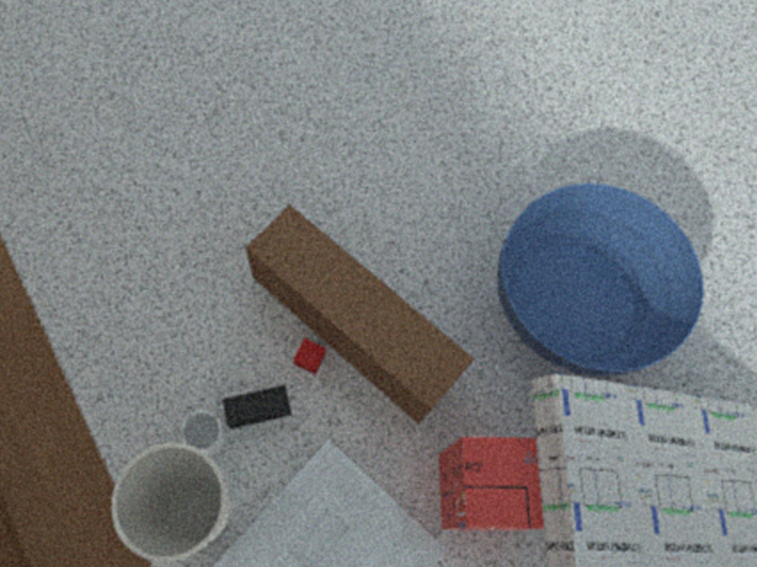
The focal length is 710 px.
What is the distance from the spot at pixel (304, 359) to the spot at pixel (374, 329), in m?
~0.073 m
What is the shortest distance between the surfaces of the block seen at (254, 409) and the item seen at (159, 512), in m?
~0.037 m
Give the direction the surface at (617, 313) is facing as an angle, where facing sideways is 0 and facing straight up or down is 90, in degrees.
~90 deg
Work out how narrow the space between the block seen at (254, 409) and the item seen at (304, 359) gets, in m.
~0.022 m
